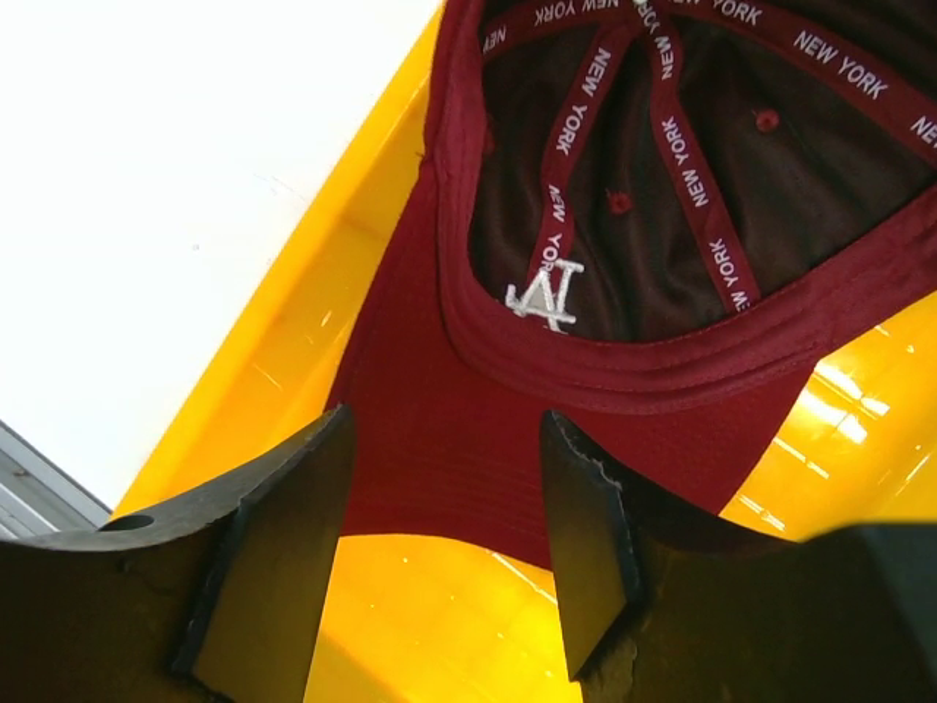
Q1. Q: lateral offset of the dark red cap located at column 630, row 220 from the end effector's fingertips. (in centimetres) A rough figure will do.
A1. 7 cm to the right or so.

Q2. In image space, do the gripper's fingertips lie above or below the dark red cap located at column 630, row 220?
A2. The gripper's fingertips appear below the dark red cap located at column 630, row 220 in the photo.

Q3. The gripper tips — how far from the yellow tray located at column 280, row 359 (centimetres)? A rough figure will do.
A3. I'd put it at 10 cm.

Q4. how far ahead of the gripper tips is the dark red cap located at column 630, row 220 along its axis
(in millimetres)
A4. The dark red cap located at column 630, row 220 is 101 mm ahead.

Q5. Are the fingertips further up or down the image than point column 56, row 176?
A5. In the image, the fingertips appear further down.

